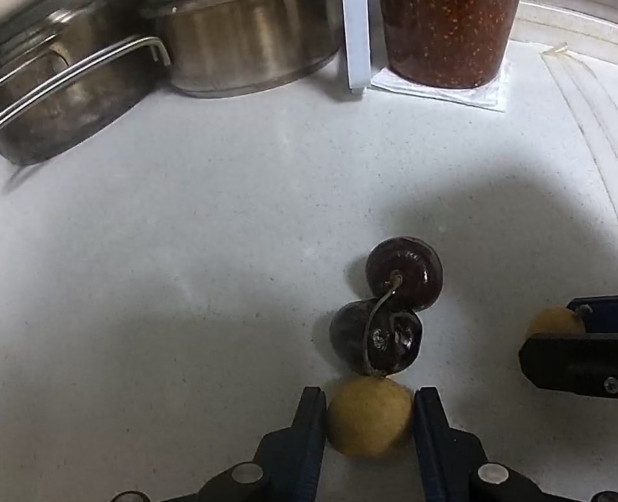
**Question:** Tell me the distance from the viewpoint to pixel (71,155).
**Answer:** 27.9 cm

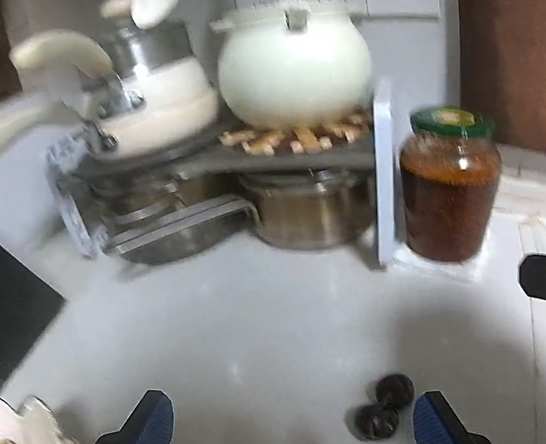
**Question:** Tell me the distance from the viewpoint to pixel (500,289).
**Answer:** 31.9 cm

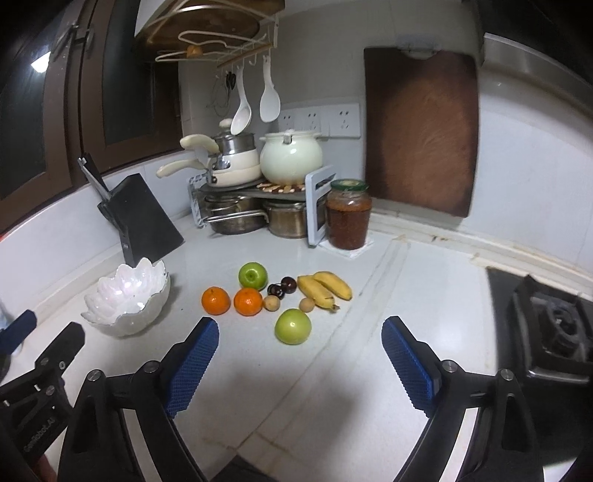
**Question:** Tell me the distance from the viewpoint to pixel (358,329).
**Answer:** 30.9 cm

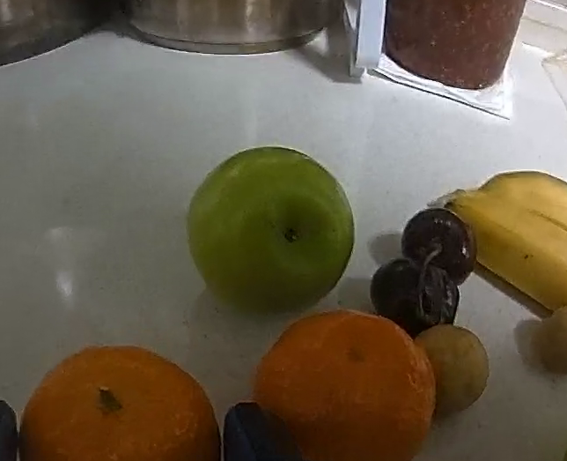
**Question:** Tell me the distance from the viewpoint to pixel (176,23).
**Answer:** 32.0 cm

